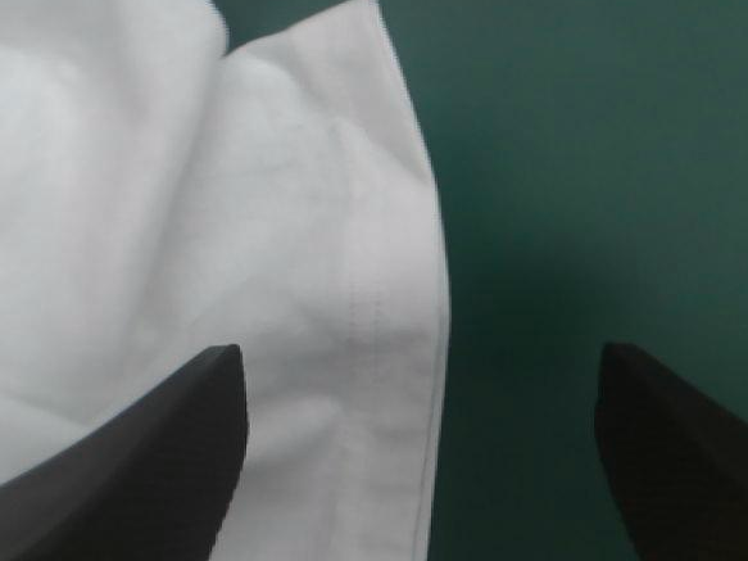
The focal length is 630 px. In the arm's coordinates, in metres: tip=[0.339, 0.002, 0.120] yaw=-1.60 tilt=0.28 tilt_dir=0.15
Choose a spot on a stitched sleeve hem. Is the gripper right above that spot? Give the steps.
Stitched sleeve hem: pixel (386, 317)
Where the gripper would land: (421, 332)
Offset right in the image ≈ -0.009 m
Offset up in the image ≈ 0.004 m
Image right, in the arm's axes = (cos(yaw), sin(yaw)) = (cos(-1.60), sin(-1.60)) = (-0.029, -1.000)
Image up, in the arm's axes = (-sin(yaw), cos(yaw)) = (1.000, -0.029)
Move = offset right × image right + offset up × image up = -0.009 × (-0.029, -1.000) + 0.004 × (1.000, -0.029) = (0.004, 0.009) m
Target = tip + move = (0.339, 0.002) + (0.004, 0.009) = (0.343, 0.011) m
Distance to move = √(0.004² + 0.009²) = 0.010 m
Lined up (within 0.02 m)? 0.010 < 0.02, so yes
